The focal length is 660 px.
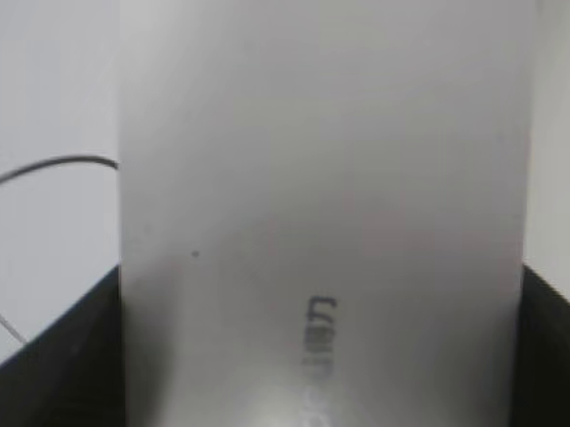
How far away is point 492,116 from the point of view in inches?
3.66

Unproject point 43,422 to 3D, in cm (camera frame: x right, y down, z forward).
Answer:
(-2.6, 2.2, 7.5)

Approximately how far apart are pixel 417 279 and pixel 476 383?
19 mm

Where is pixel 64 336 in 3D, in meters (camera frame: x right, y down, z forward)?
(-0.030, 0.016, 0.093)

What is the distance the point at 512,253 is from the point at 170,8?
0.061 metres

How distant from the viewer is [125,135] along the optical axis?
0.095 m

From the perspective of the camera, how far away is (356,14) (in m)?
0.090

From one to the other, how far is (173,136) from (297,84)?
1.9 cm

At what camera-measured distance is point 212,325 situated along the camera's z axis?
100 millimetres

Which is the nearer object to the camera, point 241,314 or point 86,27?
point 241,314

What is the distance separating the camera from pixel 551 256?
0.838 feet

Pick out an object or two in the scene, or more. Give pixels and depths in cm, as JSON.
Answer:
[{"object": "eraser", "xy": [321, 178], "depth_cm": 9.5}]

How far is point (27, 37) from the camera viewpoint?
0.763 ft

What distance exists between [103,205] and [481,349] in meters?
0.177

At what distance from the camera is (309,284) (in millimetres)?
98

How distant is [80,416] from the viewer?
3.35 inches

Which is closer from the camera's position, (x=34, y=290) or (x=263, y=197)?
(x=263, y=197)
